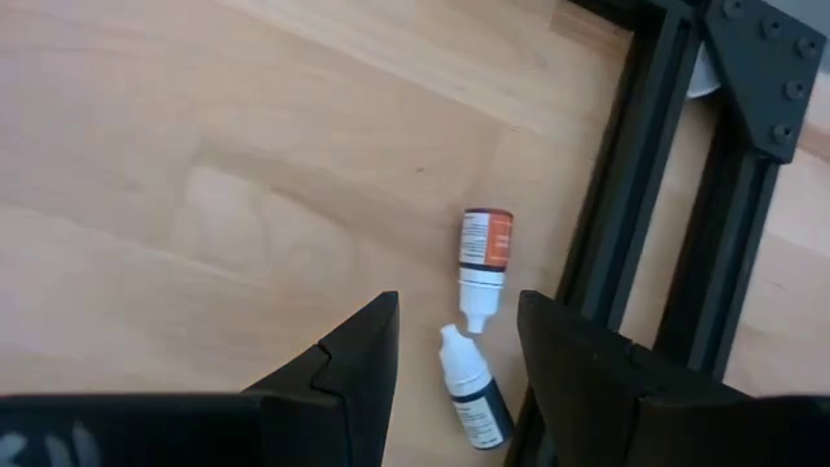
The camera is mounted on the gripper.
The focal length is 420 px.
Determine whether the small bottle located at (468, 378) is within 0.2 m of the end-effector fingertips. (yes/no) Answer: yes
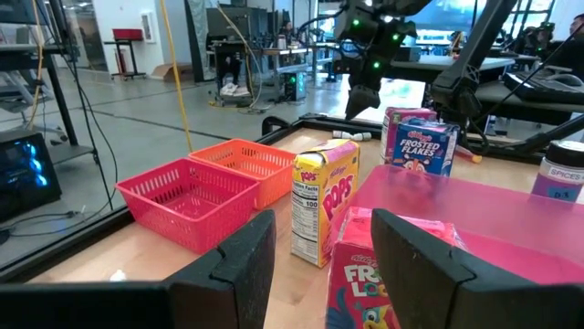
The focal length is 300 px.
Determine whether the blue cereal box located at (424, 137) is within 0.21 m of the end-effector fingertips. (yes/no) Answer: no
